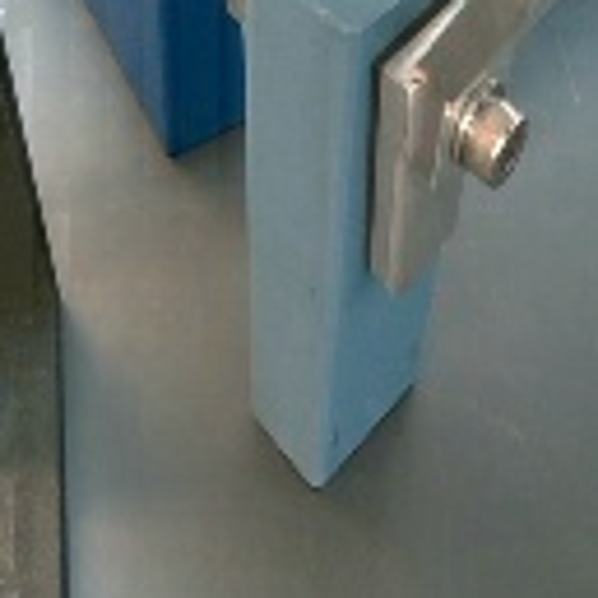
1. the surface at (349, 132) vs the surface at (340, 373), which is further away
The surface at (340, 373).
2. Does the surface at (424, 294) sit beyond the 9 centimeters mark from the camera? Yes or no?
Yes.
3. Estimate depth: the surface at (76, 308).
Roughly 20.2 centimeters.
